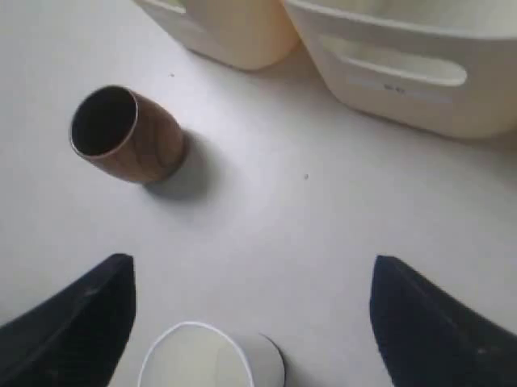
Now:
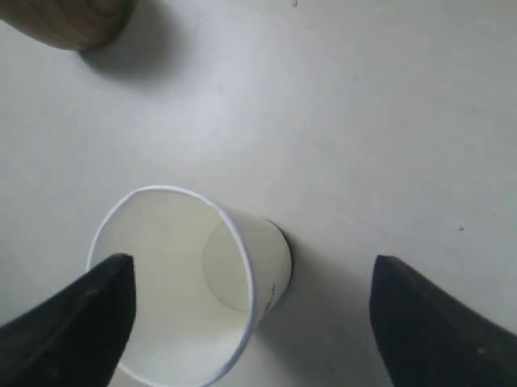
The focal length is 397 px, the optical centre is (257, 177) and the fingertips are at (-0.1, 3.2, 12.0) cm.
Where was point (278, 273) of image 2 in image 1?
[274, 385]
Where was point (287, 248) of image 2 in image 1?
[281, 363]
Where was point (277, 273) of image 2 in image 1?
[274, 385]
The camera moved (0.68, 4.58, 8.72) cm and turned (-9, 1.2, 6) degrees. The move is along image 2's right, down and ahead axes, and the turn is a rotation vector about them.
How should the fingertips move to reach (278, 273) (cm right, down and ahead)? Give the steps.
Match in image 1: (274, 385)
Lens distortion: small
Without the rotation = (274, 385) rotated by (9, -1.2, -6) degrees = (282, 309)
Parallax in y = 309 − 273 = 36 px
Pixels from centre = 309 − 177 = 132 px
Depth = (focal length × move down − pixels from centre × move ahead) / parallax = (397 × 4.58 − 132 × 8.72) / 36 = (1818.26 − 1151.04) / 36 = 667.22 / 36 = 18.5 cm
Right of the camera = (x − centre x) × depth / focal length = (278 − 257) × 18.5 / 397 = 1.0 cm
Down from the camera = (y − centre y) × depth / focal length = (273 − 177) × 18.5 / 397 = 4.5 cm
From the fingertips = (right, down, depth) − fingertips = (1.0, 4.5, 18.5) − (-0.1, 3.2, 12.0) = (1.1, 1.3, 6.5) cm
Between the fingers? no
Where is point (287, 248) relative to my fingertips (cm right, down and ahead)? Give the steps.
Match in image 1: (281, 363)
Lens distortion: small
Without the rotation = (281, 363) rotated by (9, -1.2, -6) degrees = (287, 289)
Parallax in y = 289 − 248 = 41 px
Pixels from centre = 289 − 177 = 112 px
Depth = (focal length × move down − pixels from centre × move ahead) / parallax = (397 × 4.58 − 112 × 8.72) / 41 = (1818.26 − 976.64) / 41 = 841.62 / 41 = 20.5 cm
Right of the camera = (x − centre x) × depth / focal length = (287 − 257) × 20.5 / 397 = 1.5 cm
Down from the camera = (y − centre y) × depth / focal length = (248 − 177) × 20.5 / 397 = 3.7 cm
From the fingertips = (right, down, depth) − fingertips = (1.5, 3.7, 20.5) − (-0.1, 3.2, 12.0) = (1.6, 0.5, 8.5) cm
Between the fingers? no
